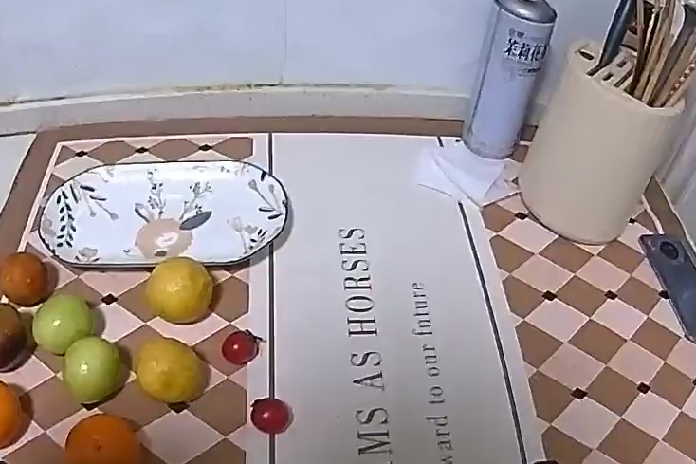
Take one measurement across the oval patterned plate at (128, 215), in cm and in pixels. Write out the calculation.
True size ≈ 28.0 cm
Opposite edges: (39, 218), (287, 211)
Size in pixels = √((287 - 39)² + (218 - 211)²) = 248 px
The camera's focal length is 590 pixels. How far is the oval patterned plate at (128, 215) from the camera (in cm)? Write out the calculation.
Distance from the camera = focal length × true size / size in pixels = 590 × 28.0 / 248 = 66.6 cm
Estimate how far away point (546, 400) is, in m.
0.511
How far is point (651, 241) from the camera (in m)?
0.625
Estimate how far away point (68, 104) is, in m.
0.740
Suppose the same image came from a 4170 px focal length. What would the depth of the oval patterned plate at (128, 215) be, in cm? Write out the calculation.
Distance from the camera = focal length × true size / size in pixels = 4170 × 28.0 / 248 = 470.8 cm
